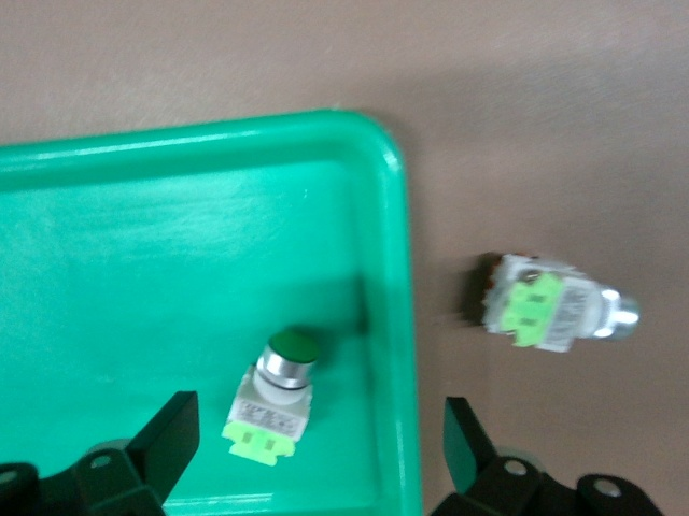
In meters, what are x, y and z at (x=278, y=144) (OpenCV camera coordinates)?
(-0.029, -0.049, 0.171)

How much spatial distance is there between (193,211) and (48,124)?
2.91 inches

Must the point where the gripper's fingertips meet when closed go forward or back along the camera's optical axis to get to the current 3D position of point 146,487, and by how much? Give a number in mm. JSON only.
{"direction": "back", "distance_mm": 74}

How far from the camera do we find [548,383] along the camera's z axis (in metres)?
0.23

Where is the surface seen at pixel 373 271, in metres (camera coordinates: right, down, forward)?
(0.012, 0.004, 0.199)

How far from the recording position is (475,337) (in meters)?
0.22

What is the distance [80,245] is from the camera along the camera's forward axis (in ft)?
0.68

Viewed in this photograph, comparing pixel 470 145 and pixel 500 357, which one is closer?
pixel 470 145

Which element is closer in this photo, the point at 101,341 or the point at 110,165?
the point at 110,165

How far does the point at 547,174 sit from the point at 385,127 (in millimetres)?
79

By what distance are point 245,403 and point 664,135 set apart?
230 millimetres

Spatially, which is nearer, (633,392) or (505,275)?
(505,275)

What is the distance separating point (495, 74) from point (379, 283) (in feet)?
0.34

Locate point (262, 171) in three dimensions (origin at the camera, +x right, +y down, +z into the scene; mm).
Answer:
(-40, -42, 193)

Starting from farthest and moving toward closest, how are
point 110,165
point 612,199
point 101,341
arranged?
point 101,341 → point 612,199 → point 110,165

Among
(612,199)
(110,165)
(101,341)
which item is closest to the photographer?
(110,165)

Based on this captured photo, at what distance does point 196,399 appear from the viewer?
0.496 ft

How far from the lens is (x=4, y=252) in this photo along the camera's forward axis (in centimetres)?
20.7

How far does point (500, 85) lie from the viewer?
0.18 meters

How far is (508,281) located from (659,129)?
0.10 m

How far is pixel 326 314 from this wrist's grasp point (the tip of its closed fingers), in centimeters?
6.3

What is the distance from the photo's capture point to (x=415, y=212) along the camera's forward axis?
0.657 feet

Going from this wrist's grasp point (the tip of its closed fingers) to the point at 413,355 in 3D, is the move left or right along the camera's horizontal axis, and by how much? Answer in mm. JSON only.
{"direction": "right", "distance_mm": 41}

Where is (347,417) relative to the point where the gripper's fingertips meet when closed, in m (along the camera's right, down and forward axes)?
(0.010, 0.026, 0.073)

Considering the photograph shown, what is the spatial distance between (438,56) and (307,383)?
161 millimetres

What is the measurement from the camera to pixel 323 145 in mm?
175

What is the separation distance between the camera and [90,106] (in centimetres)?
18.6
